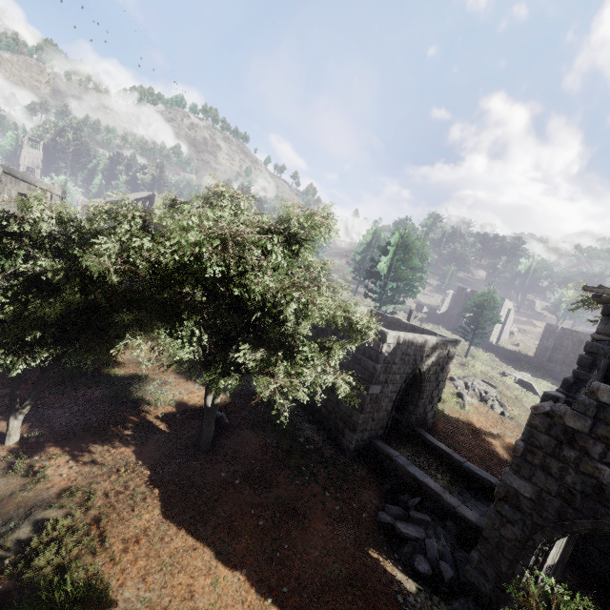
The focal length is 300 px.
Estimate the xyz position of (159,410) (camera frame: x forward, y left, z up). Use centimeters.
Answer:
(1187, 566, -410)

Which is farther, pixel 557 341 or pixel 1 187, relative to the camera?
pixel 557 341

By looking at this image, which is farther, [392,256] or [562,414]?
[392,256]

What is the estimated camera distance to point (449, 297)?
5172 cm

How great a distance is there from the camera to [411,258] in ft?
89.9

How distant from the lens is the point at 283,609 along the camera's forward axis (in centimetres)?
655

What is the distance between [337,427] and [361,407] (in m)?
1.59

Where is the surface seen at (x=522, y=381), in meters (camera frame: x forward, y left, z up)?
(28.73, -20.52, -7.23)

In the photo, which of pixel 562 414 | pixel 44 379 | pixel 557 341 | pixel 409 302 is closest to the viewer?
pixel 562 414

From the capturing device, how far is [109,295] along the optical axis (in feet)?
26.5

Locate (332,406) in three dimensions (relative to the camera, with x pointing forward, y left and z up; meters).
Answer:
(12.95, -1.15, -4.31)

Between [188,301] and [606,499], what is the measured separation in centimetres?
1024

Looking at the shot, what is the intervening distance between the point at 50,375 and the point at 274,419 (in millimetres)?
10843

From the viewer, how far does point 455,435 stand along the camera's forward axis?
1609 cm

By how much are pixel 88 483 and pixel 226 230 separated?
27.2ft

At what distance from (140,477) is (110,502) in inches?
37.4

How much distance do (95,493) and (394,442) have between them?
37.1 ft

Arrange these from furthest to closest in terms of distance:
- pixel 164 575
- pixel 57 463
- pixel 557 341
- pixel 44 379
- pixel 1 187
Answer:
pixel 557 341 → pixel 1 187 → pixel 44 379 → pixel 57 463 → pixel 164 575

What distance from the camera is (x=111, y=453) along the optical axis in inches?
373

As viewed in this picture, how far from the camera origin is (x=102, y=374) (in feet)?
49.3

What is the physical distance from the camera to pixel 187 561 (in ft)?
22.3

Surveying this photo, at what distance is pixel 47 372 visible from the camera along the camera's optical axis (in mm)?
9945
